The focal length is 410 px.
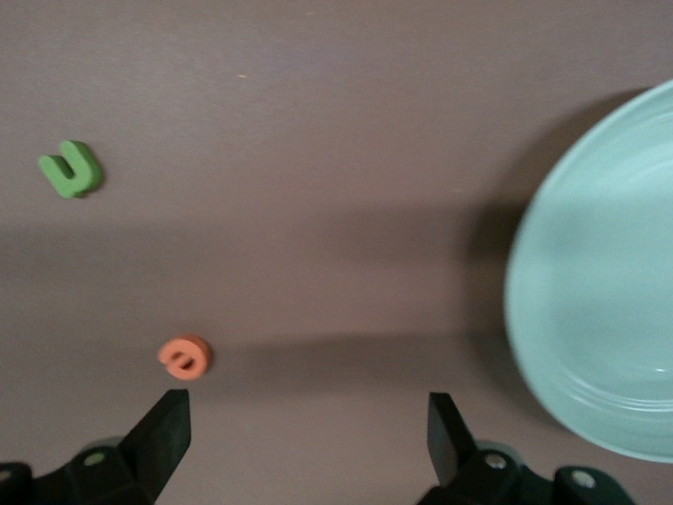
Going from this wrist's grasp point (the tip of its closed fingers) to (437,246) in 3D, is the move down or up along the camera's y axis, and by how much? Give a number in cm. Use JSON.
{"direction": "up", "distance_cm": 6.4}

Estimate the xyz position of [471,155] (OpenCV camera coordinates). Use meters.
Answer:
(0.067, -0.050, 0.205)

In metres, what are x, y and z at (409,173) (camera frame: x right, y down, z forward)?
(0.036, -0.042, 0.209)

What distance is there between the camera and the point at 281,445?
0.251 metres

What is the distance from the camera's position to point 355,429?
0.807 ft

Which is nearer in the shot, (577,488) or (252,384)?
(577,488)

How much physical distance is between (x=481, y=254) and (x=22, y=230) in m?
0.252

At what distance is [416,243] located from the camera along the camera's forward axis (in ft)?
0.712

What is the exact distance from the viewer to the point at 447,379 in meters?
0.235

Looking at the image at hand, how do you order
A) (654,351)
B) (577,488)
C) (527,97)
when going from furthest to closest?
(654,351) → (527,97) → (577,488)

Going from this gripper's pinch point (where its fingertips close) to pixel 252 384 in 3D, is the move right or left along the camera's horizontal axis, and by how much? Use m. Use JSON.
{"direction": "left", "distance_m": 0.040}

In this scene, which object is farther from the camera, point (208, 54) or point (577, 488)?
point (208, 54)

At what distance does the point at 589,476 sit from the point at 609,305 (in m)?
0.147

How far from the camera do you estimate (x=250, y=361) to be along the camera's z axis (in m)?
0.238

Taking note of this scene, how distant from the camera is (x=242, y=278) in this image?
0.741 feet

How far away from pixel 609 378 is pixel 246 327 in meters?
0.203

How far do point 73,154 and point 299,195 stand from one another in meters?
0.117

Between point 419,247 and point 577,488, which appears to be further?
point 419,247

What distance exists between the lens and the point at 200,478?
0.259 metres

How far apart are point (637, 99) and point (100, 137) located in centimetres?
25.5

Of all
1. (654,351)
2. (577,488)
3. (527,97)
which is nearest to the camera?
(577,488)

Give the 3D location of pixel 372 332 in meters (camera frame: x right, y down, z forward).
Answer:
(0.019, 0.045, 0.230)

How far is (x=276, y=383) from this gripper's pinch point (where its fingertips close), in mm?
83

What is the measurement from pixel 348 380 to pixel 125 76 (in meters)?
0.202

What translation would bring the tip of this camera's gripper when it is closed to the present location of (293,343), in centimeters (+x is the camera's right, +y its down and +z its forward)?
(-1.5, -0.8, 7.0)

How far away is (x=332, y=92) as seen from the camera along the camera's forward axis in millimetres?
201

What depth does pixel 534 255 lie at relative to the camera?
0.200 m
